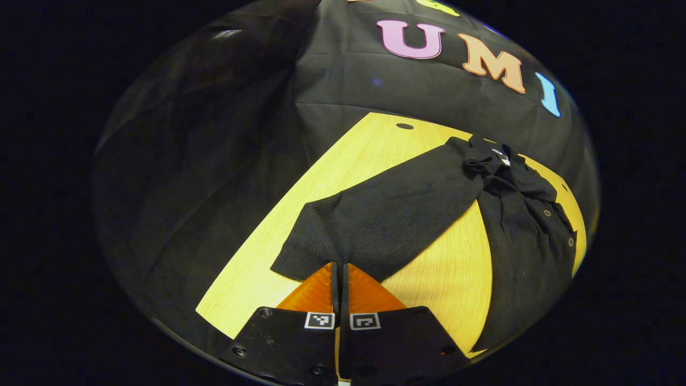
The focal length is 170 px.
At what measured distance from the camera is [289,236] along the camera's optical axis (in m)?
0.145

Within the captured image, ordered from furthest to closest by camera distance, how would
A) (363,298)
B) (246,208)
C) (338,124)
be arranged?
(338,124) → (246,208) → (363,298)

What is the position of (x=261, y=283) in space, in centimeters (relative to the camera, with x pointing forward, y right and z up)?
(10.8, -6.6, -8.2)

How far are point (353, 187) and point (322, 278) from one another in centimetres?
12.6

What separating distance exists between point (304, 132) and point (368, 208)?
772 millimetres

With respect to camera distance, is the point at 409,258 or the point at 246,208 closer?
the point at 409,258

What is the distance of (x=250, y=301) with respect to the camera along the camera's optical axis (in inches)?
3.68

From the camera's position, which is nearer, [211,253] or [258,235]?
[258,235]

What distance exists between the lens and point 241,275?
111 mm

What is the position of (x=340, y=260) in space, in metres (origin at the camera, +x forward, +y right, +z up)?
(0.130, -0.002, -0.062)

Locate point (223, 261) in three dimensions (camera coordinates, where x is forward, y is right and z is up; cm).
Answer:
(43.8, -41.7, -26.6)

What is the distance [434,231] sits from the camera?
15.2 centimetres

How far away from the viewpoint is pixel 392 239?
14.7 centimetres

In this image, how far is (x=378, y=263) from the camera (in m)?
0.130

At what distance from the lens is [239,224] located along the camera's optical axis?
1.711 feet

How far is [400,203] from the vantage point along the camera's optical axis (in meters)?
0.181

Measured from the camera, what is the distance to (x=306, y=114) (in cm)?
74.2

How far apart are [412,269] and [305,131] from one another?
848 millimetres

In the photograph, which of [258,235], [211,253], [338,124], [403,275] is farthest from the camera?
[338,124]

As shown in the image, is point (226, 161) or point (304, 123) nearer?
point (226, 161)

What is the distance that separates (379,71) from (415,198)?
0.711m

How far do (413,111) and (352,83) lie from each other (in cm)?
30.6

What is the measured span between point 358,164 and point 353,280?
0.624 feet
